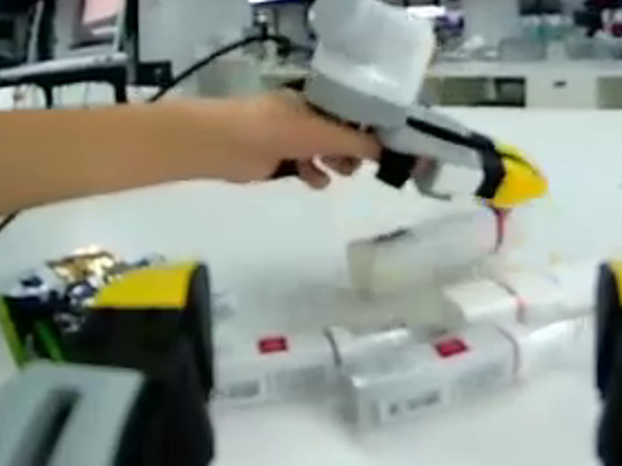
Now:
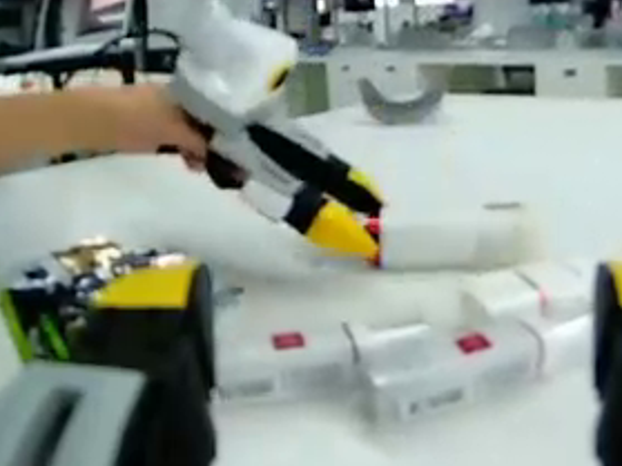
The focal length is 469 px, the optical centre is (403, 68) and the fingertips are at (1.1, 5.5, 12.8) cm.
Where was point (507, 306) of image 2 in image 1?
[484, 312]
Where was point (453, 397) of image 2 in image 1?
[430, 400]
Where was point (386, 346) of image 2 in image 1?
[367, 350]
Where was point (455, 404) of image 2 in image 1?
[432, 407]
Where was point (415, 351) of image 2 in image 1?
[395, 355]
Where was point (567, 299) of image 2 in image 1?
[544, 306]
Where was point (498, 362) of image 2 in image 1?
[474, 366]
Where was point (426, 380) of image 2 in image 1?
[405, 383]
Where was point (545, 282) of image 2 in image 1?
[522, 288]
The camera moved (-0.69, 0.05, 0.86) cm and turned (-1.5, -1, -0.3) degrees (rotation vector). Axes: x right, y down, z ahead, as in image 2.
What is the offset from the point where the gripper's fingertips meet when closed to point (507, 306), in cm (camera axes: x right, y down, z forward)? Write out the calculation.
Match in image 1: (484, 312)
Lens distortion: too large to triangulate
Depth: about 22.4 cm
Right of the camera: about 5.6 cm
Down from the camera: about 12.8 cm
Offset = (right, down, depth) - fingertips = (5.6, 12.8, 22.4) - (1.1, 5.5, 12.8) = (4.5, 7.3, 9.6) cm
Between the fingers? no
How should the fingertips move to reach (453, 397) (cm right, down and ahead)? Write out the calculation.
Match in image 1: (430, 400)
Lens distortion: too large to triangulate
Depth: about 16.9 cm
Right of the camera: about 2.2 cm
Down from the camera: about 14.6 cm
Offset = (right, down, depth) - fingertips = (2.2, 14.6, 16.9) - (1.1, 5.5, 12.8) = (1.1, 9.1, 4.1) cm
Between the fingers? no
